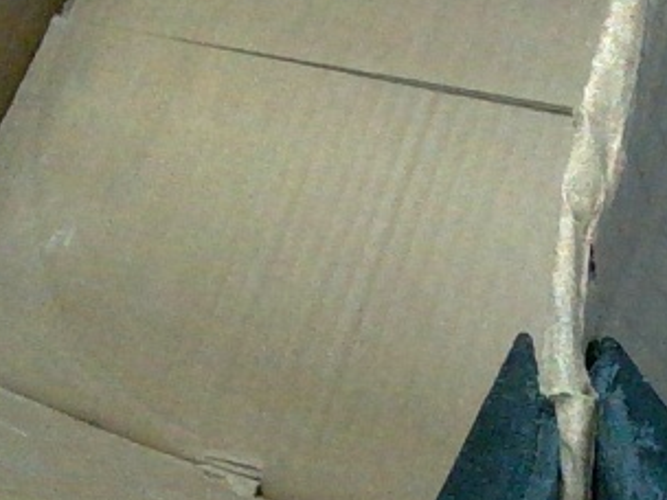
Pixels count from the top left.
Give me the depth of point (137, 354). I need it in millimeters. 329 millimeters.
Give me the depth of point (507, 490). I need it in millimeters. 74 millimeters.
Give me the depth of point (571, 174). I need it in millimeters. 89 millimeters.
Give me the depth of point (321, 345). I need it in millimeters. 301 millimeters.
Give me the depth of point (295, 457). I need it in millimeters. 293 millimeters.
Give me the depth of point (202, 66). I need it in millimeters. 360 millimeters.
